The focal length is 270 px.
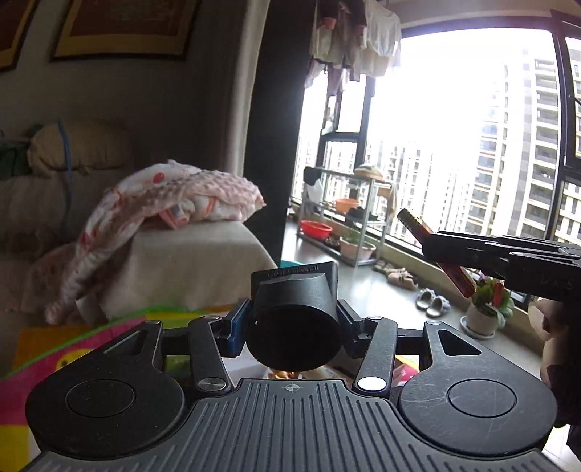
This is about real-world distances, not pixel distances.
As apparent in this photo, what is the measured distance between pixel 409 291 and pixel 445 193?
913 mm

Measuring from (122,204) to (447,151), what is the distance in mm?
2352

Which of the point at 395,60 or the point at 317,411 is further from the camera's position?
the point at 395,60

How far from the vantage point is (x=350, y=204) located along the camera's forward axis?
2384mm

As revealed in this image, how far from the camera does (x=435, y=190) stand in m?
2.132

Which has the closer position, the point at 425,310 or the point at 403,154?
the point at 425,310

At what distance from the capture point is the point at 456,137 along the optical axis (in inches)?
73.13

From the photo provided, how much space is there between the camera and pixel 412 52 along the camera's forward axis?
6.292 ft

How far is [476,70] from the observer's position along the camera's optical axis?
4.940 ft

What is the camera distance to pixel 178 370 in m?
0.295

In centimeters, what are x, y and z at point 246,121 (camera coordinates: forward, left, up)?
(77.3, 13.9, 36.2)

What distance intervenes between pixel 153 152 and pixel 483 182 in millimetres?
2244

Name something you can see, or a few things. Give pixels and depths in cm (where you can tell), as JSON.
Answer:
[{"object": "plant pot", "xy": [483, 320], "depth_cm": 125.7}, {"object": "metal rack", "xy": [349, 218]}, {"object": "lighter", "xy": [418, 227]}, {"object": "colourful play mat", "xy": [55, 349]}, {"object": "pink blanket", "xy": [174, 203], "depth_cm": 44.4}]

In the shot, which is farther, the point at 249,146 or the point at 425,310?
the point at 425,310

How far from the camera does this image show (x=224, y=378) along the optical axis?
0.063 meters

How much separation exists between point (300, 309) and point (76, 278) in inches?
18.67

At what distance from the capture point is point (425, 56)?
1833mm

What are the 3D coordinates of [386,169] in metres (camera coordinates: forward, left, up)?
(2.463, -0.927, 0.685)
